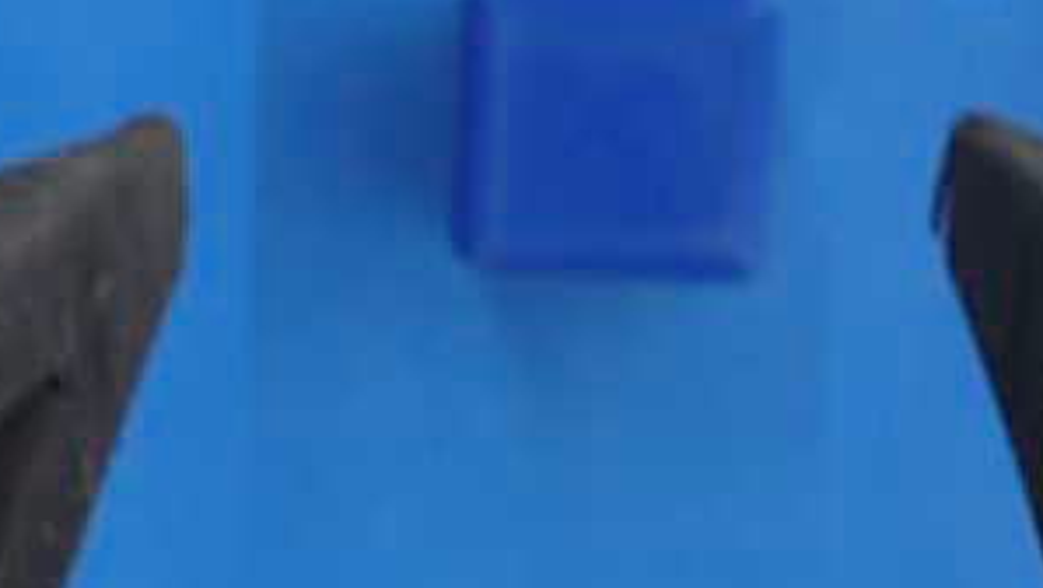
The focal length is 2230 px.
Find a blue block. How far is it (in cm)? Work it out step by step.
Position in the image: (614, 124)
Edge pixels: (456, 117), (774, 130)
Size in pixels = √((774 − 456)² + (130 − 117)²) = 318 px
Actual size ≈ 3.9 cm
Depth = focal length × actual size ÷ size in pixels = 2230 × 3.9 ÷ 318 = 27.3 cm
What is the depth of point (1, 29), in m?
0.31
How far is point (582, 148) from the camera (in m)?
0.27
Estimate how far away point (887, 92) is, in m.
0.31
